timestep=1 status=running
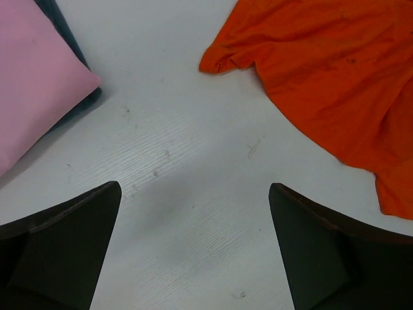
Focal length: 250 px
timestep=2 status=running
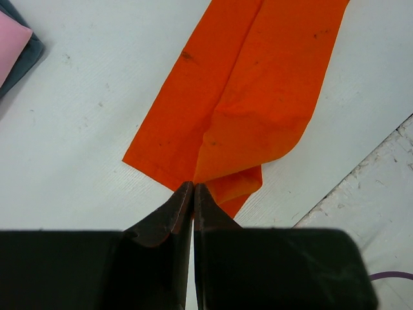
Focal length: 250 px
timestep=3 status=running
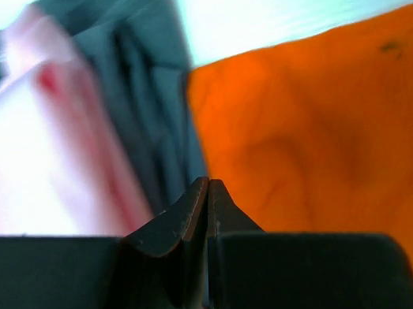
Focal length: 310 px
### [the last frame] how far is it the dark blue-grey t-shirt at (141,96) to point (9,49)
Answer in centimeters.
Approximately 6.6 cm

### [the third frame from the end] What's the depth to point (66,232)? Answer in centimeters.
Approximately 9.3 cm

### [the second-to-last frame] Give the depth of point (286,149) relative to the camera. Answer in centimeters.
Approximately 35.7 cm

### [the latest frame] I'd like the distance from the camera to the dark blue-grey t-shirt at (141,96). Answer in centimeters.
Approximately 15.9 cm

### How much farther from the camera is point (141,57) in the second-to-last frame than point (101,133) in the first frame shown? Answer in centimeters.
6.5 cm

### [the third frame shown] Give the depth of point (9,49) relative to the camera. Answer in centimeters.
Approximately 15.2 cm

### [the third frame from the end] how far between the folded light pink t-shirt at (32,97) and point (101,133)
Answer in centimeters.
Approximately 8.1 cm

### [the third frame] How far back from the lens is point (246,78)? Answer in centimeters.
Approximately 15.1 cm

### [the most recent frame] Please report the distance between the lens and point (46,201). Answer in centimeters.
Approximately 14.7 cm

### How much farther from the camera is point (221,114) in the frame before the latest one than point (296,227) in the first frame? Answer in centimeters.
25.6 cm

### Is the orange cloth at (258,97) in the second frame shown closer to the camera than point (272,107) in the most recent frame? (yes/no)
No

